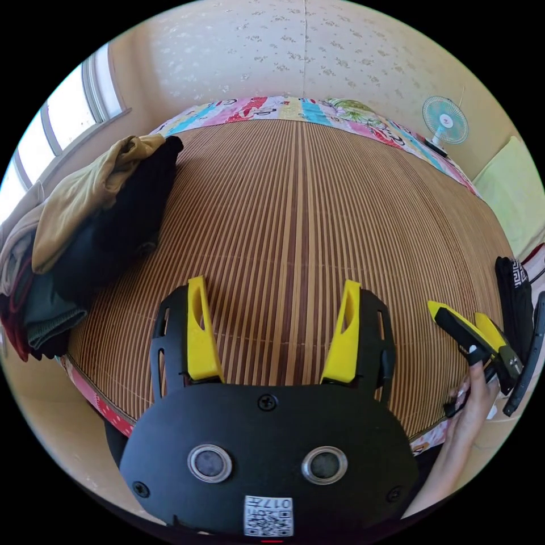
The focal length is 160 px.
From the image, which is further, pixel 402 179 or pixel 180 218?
pixel 402 179

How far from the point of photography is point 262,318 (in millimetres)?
187

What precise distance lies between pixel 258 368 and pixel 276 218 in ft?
0.712

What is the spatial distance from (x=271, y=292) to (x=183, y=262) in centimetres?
14.2

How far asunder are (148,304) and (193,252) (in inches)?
4.14

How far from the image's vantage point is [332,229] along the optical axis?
0.241m

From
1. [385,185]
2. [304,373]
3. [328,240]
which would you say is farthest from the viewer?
[385,185]

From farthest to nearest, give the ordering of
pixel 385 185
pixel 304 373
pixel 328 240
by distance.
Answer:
pixel 385 185
pixel 328 240
pixel 304 373

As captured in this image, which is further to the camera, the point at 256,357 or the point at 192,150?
the point at 192,150

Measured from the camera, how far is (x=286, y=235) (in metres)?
0.235

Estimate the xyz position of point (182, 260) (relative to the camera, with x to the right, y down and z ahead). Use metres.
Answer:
(-0.140, -0.027, 0.220)

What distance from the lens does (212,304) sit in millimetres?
193

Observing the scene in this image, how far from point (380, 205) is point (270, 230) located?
24.1 cm

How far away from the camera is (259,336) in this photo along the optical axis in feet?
0.587

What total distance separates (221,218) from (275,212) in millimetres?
90

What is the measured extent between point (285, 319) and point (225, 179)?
30.8 centimetres

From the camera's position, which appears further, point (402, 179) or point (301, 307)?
point (402, 179)

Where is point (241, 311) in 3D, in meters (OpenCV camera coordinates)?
(-0.040, 0.041, 0.191)

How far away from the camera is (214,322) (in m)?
0.184

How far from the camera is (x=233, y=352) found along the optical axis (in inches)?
6.71

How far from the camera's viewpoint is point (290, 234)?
0.772ft

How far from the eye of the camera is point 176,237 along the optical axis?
239 millimetres

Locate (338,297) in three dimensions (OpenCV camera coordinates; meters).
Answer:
(0.082, 0.024, 0.195)
